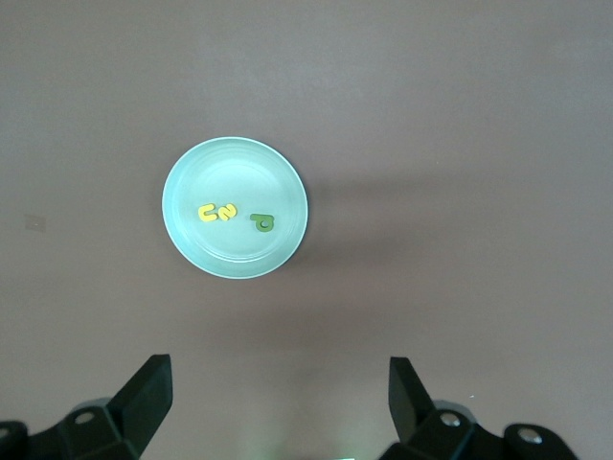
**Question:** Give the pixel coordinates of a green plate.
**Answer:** (231,172)

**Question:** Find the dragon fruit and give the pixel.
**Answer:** I can't see the dragon fruit here.

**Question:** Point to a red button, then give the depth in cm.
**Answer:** There isn't a red button in this view.

